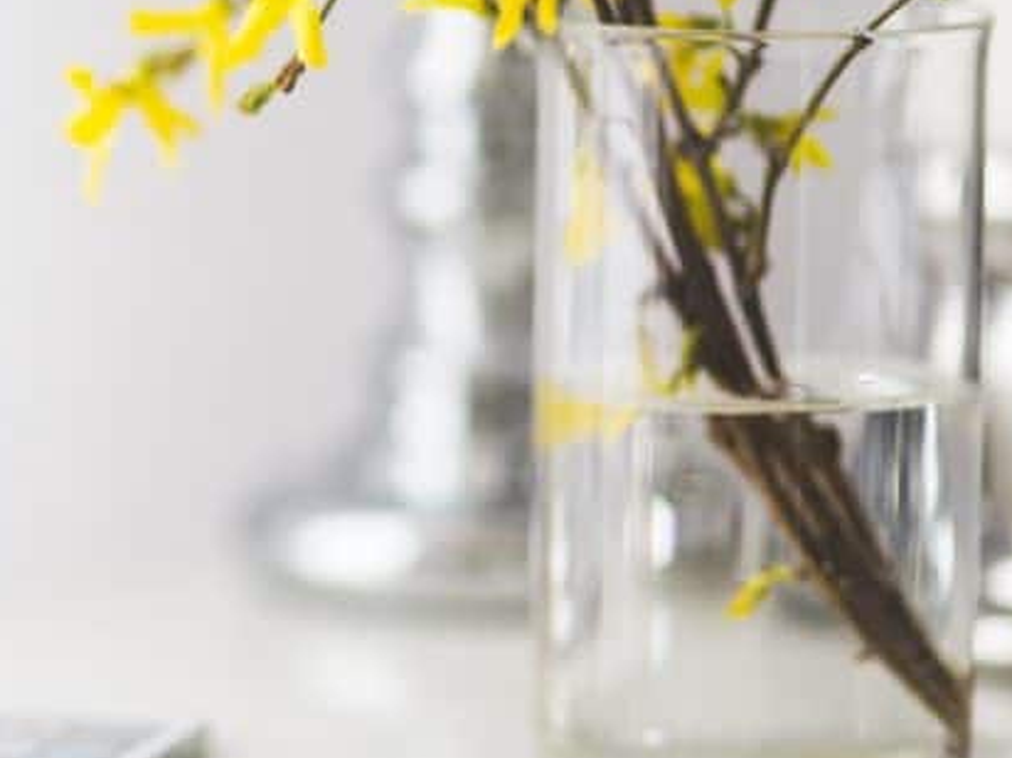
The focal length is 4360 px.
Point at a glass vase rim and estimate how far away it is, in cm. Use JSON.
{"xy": [794, 35], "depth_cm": 100.7}
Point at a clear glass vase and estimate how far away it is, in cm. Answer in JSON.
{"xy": [762, 409], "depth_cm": 101.6}
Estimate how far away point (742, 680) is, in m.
1.02
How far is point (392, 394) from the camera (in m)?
1.35
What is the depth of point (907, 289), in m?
1.04
